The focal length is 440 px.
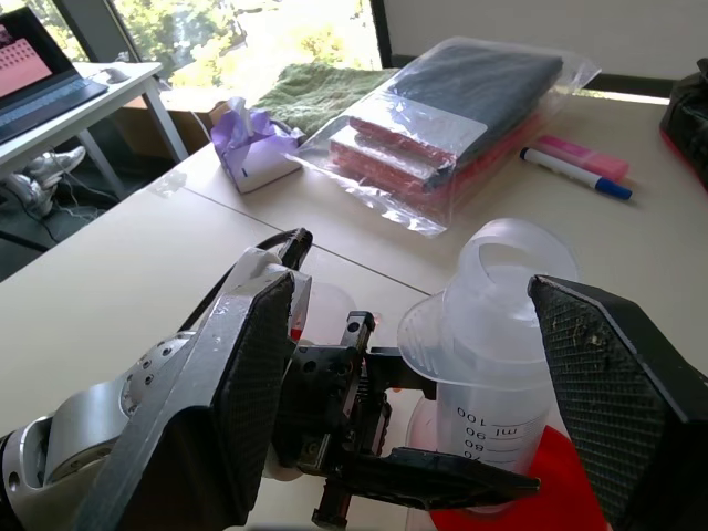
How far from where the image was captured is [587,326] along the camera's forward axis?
78 millimetres

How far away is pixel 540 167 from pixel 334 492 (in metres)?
0.407

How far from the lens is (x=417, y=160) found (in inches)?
17.80

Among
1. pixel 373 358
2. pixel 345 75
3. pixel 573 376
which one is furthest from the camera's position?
pixel 345 75

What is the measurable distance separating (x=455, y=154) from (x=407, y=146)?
5.7cm

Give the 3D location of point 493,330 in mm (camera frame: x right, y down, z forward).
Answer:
(44, 19, 132)

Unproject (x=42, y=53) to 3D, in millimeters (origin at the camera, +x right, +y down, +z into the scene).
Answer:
(-838, -591, 1216)

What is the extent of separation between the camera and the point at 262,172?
0.553 m

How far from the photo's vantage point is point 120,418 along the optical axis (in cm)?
21.5

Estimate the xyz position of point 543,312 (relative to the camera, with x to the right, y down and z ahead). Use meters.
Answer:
(0.043, 0.010, 0.096)

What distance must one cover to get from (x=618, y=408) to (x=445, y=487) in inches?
4.18

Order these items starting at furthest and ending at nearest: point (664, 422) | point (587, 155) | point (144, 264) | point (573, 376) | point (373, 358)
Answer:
point (144, 264), point (587, 155), point (373, 358), point (573, 376), point (664, 422)

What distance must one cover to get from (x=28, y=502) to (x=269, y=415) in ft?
0.636

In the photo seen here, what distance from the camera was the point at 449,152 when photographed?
43.0 centimetres

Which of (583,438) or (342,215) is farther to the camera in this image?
(342,215)

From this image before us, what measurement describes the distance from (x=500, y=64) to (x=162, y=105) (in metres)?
1.059

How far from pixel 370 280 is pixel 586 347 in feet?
1.094

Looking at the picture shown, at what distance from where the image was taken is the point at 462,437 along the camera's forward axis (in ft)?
0.570

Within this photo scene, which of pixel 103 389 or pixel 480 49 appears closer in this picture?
pixel 103 389

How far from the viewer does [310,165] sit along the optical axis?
1.708 feet

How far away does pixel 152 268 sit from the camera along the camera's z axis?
49.7 cm

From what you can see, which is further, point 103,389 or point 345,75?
point 345,75

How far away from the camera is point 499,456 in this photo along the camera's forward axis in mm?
173
